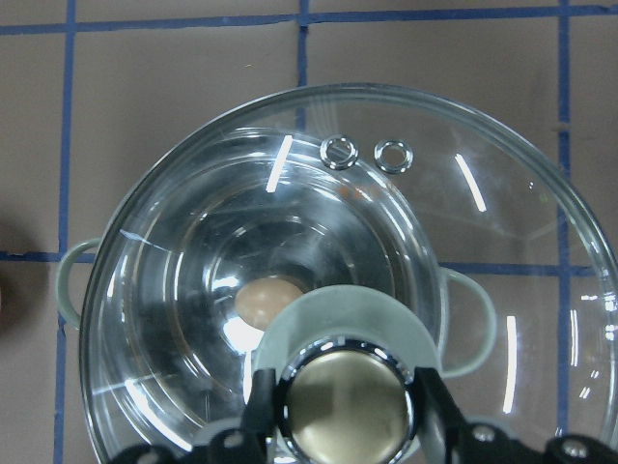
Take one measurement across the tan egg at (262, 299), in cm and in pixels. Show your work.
True size ≈ 3.2 cm
Endpoints: (242, 319), (283, 280)
Size in pixels = √((283 - 242)² + (319 - 280)²) = 57 px
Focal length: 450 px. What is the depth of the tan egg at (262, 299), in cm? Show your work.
Depth = focal length · true size / size in pixels = 450 · 3.2 / 57 = 25.3 cm
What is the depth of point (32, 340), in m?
0.458
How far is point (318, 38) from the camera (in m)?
0.435
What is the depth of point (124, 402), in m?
0.215
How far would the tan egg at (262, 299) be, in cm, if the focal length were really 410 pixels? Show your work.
Depth = focal length · true size / size in pixels = 410 · 3.2 / 57 = 23.0 cm
